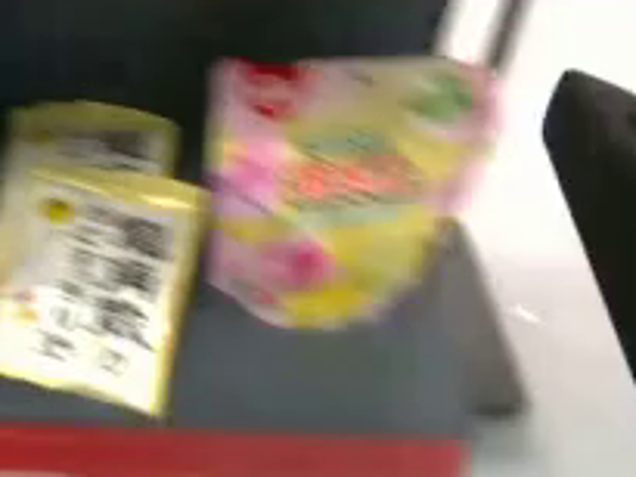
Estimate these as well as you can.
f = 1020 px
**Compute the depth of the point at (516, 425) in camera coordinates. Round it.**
That's 54 in.

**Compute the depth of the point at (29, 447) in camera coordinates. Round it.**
That's 26 in.

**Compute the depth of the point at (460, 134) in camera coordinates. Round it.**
That's 26 in.

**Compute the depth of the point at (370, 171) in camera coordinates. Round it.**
That's 26 in.

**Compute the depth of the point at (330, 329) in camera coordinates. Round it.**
That's 30 in.

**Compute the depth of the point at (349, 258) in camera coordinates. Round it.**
That's 28 in.

